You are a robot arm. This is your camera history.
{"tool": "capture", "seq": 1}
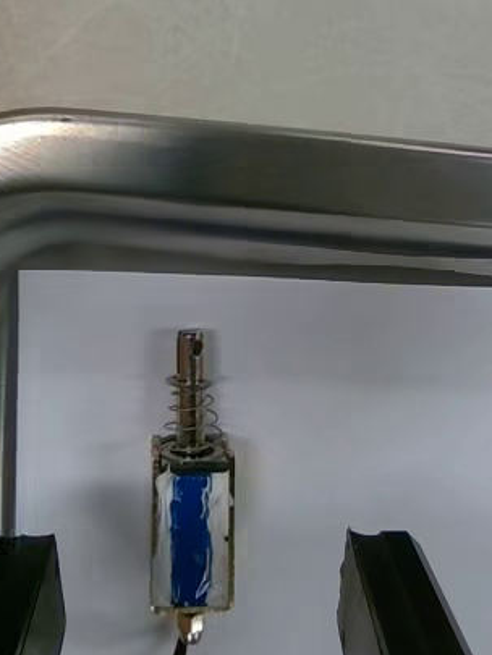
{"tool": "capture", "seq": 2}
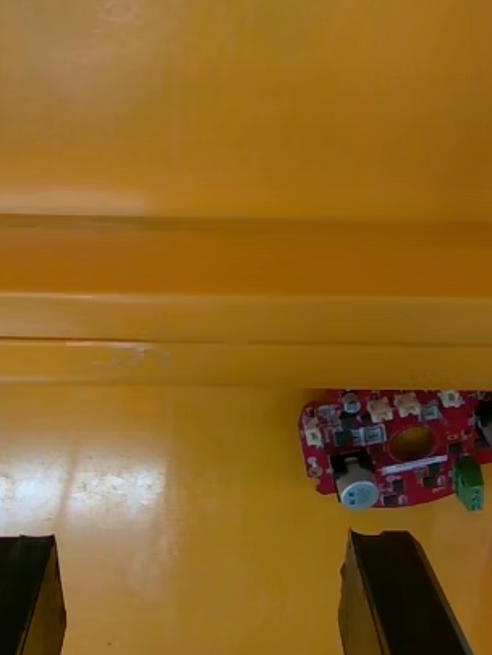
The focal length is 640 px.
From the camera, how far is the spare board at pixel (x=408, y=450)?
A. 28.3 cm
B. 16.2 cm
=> A
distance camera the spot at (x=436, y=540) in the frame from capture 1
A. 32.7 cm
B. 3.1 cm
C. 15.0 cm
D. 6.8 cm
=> C
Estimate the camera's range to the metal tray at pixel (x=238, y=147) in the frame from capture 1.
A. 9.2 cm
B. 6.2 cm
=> A
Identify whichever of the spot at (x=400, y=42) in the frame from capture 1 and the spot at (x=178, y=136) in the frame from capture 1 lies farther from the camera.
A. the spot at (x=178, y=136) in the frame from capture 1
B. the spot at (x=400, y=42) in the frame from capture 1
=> B
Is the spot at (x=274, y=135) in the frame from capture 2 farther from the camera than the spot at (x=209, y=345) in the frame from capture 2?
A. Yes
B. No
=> A
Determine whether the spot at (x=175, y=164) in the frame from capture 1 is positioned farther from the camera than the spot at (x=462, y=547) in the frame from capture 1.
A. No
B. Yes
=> A
